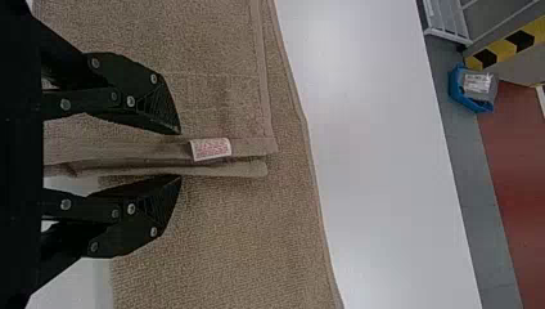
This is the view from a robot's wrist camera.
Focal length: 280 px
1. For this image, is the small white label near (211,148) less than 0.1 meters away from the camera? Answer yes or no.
No
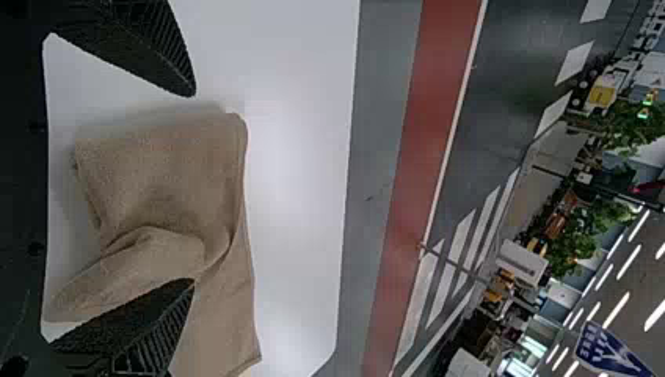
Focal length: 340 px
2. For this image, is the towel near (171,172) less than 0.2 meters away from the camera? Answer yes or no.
No
